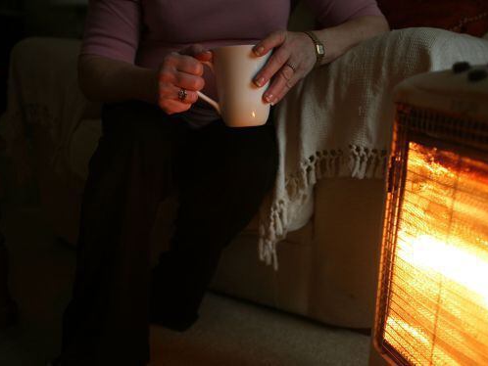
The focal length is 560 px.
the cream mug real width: 93mm.
